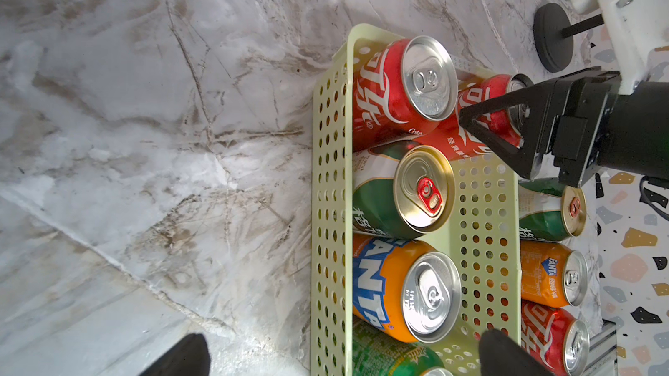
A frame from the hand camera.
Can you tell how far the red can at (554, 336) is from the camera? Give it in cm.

28.2 cm

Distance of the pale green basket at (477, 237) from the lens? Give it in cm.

32.9 cm

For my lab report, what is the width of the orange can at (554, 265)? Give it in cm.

7.1 cm

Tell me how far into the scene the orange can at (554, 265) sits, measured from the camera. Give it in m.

0.282 m

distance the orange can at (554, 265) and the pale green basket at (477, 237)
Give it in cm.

7.5 cm

